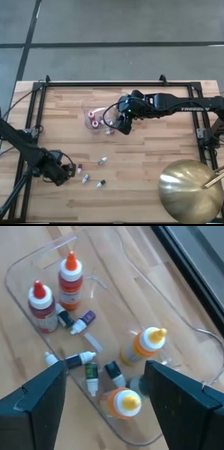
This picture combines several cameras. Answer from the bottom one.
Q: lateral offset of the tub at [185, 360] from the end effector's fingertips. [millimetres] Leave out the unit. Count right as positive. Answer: 150
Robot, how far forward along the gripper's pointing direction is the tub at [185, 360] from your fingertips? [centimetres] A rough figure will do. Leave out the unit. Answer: 21
